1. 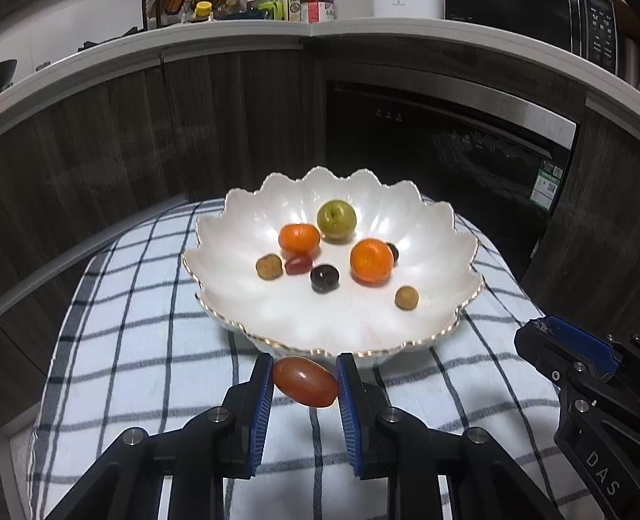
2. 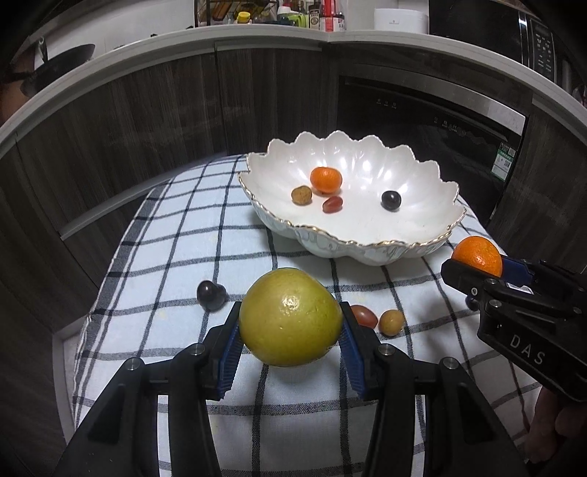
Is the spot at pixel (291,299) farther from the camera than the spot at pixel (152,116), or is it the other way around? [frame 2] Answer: The spot at pixel (152,116)
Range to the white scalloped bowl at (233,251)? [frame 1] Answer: About 308 mm
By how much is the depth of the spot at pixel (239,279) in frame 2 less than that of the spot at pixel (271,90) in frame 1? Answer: 389 mm
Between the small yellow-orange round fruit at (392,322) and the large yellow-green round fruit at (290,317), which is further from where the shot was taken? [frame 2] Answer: The small yellow-orange round fruit
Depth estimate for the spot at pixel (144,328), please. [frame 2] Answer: About 177 mm
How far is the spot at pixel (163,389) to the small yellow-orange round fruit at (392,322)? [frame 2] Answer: About 169 mm
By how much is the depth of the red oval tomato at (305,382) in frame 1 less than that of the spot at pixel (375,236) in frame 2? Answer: 153 mm
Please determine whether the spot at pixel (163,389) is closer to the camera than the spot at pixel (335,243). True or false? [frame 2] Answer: True
